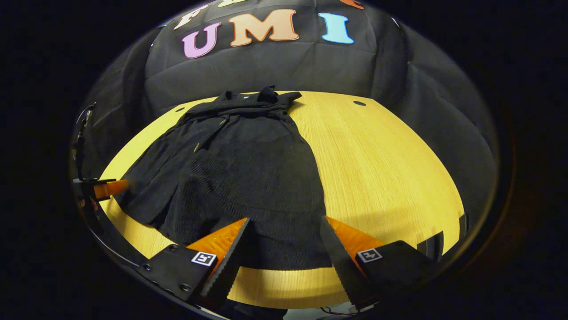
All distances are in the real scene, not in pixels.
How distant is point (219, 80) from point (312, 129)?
675mm

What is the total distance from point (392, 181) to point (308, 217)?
149 mm

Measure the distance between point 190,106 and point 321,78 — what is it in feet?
2.149

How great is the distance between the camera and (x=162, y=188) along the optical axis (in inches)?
6.77

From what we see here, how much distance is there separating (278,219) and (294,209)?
22 millimetres

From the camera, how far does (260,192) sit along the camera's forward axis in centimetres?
17.5

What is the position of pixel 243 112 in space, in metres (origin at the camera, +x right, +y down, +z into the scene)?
(-0.093, -0.175, 0.331)

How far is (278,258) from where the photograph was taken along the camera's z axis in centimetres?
12.1

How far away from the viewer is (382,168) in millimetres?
196

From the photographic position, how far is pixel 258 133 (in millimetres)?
277

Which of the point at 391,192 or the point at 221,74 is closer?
the point at 391,192

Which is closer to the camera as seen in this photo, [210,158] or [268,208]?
[268,208]

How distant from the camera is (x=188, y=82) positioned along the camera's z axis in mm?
571

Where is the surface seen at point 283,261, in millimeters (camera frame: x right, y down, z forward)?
(3, 96, 118)

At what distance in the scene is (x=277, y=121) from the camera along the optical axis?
0.312 metres

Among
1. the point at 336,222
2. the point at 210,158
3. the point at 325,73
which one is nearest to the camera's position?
the point at 336,222

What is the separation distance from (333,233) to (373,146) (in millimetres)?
219

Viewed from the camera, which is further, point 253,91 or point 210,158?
point 253,91

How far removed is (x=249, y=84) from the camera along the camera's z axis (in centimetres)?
60.2

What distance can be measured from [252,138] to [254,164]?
0.274 feet

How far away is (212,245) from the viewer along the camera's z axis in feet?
0.290

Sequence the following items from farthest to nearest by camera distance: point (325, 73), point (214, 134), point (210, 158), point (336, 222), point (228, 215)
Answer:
1. point (325, 73)
2. point (214, 134)
3. point (210, 158)
4. point (228, 215)
5. point (336, 222)

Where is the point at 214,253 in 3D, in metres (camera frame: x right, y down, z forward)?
(-0.045, 0.062, 0.079)
